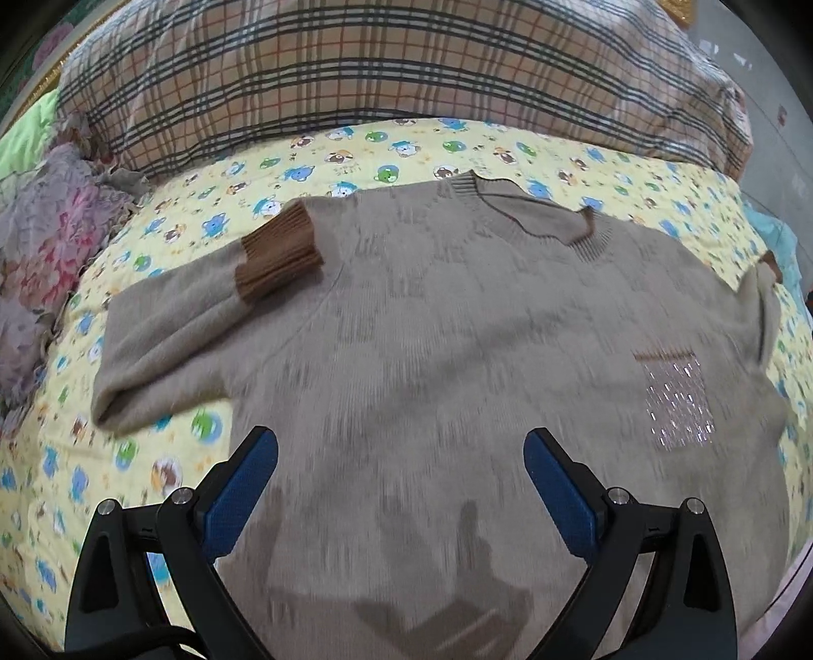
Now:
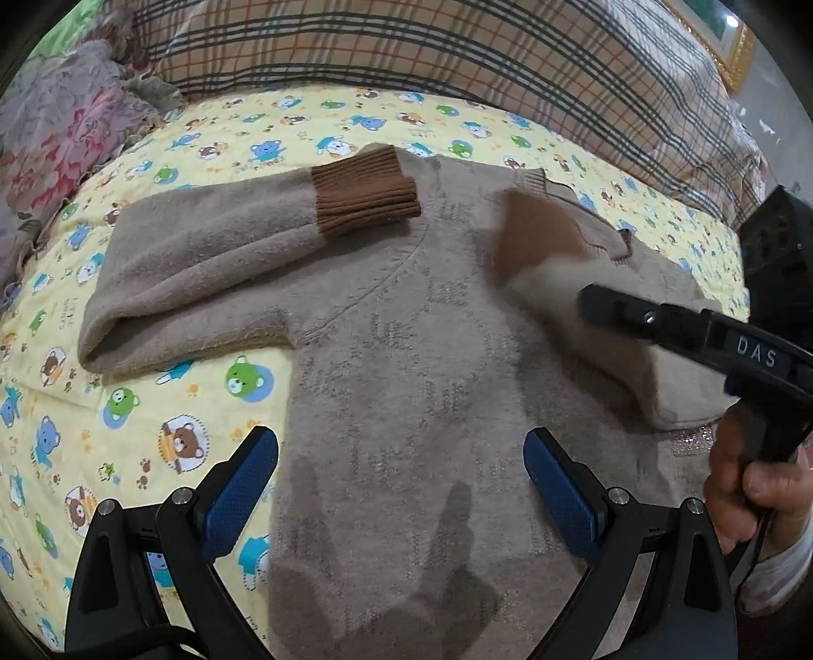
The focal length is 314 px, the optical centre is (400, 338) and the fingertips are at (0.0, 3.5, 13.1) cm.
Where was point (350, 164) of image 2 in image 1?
[271, 227]
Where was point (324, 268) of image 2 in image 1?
[255, 327]
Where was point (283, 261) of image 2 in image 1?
[221, 329]
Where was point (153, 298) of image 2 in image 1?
[135, 373]
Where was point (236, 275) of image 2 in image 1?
[188, 347]
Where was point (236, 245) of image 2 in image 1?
[183, 324]
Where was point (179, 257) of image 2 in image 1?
[148, 338]
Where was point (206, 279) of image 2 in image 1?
[167, 355]
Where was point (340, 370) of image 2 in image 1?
[261, 414]
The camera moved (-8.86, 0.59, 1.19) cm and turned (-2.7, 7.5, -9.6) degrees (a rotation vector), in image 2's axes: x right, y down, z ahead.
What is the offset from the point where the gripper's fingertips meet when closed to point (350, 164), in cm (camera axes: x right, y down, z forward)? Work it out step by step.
In image 1: (271, 227)
Lens distortion: too large to triangulate
Depth by eye: about 21.4 cm
Right of the camera: about -3.9 cm
Down from the camera: about -13.5 cm
From the fingertips = (right, down, depth) - fingertips = (-3.9, -13.5, 21.4) - (0.0, 3.5, 13.1) = (-3.9, -17.0, 8.3) cm
Is that point where the fingertips would close? no
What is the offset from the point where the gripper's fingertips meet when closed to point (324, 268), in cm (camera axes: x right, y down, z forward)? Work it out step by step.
In image 1: (255, 327)
Lens distortion: too large to triangulate
Depth by eye: about 19.6 cm
Right of the camera: about -4.9 cm
Down from the camera: about -4.5 cm
From the fingertips = (right, down, depth) - fingertips = (-4.9, -4.5, 19.6) - (0.0, 3.5, 13.1) = (-4.9, -8.0, 6.5) cm
Is that point where the fingertips would close? no
